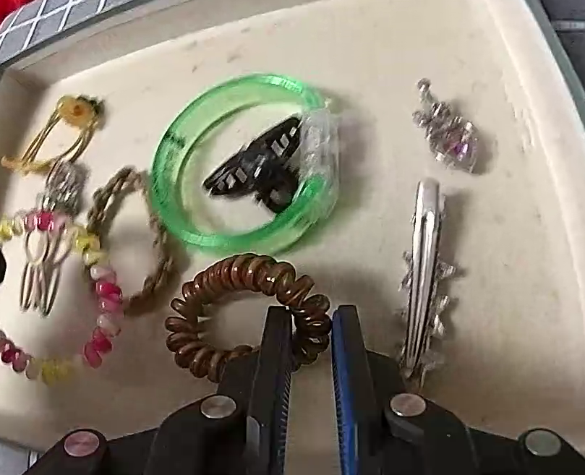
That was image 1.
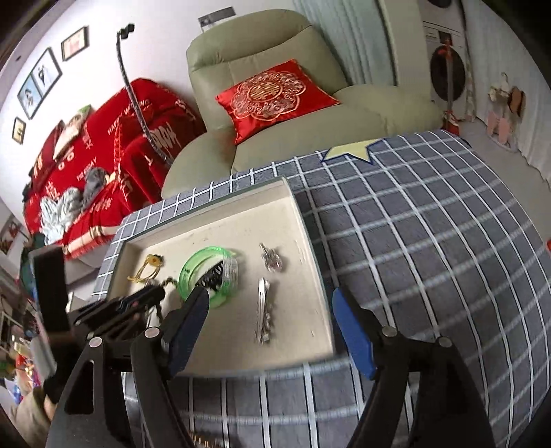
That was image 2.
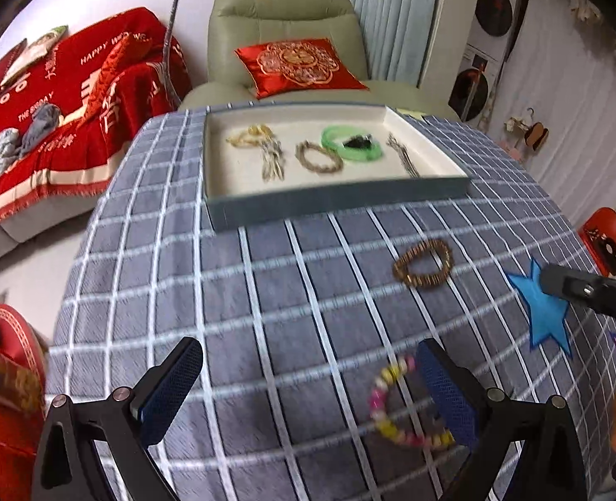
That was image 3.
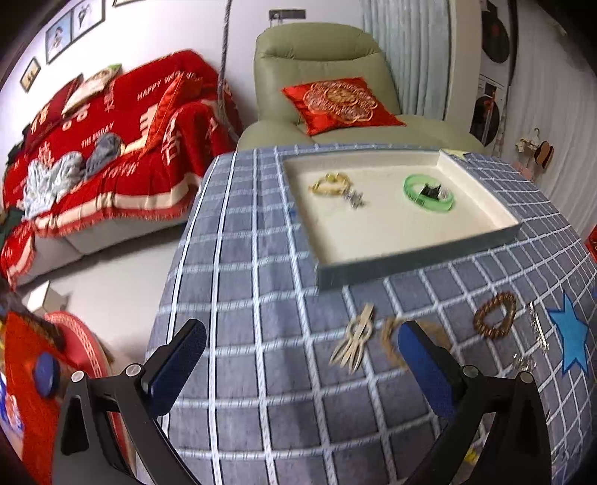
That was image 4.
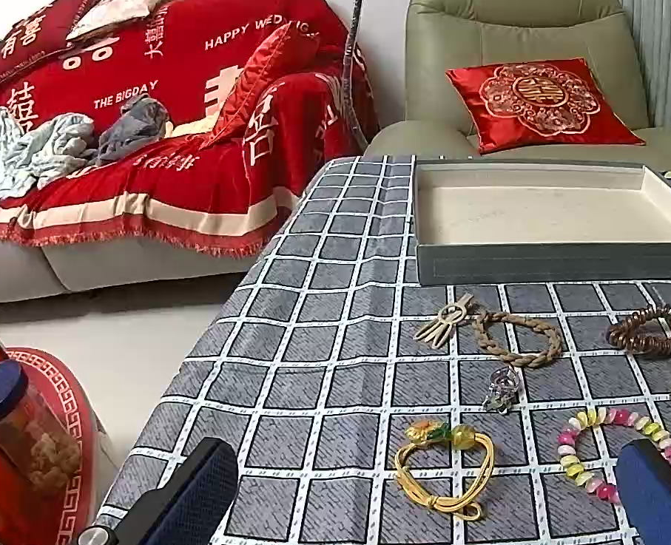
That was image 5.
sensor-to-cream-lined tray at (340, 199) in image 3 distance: 8.6 in
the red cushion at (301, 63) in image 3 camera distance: 30.2 in
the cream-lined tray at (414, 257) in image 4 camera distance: 7.2 in
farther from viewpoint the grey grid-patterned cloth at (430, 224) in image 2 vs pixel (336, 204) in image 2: pixel (336, 204) in image 2
